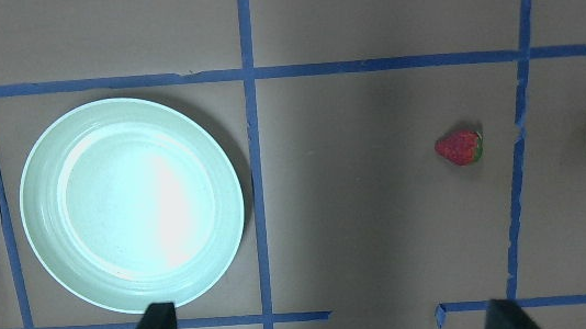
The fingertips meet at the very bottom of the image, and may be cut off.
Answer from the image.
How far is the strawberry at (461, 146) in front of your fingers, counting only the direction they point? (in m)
0.289 metres
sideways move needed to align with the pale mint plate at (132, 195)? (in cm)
16.4 centimetres left
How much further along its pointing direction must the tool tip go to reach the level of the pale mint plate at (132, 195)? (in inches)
12.0 inches
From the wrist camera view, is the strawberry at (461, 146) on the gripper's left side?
no
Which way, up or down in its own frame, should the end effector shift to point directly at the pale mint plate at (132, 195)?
down
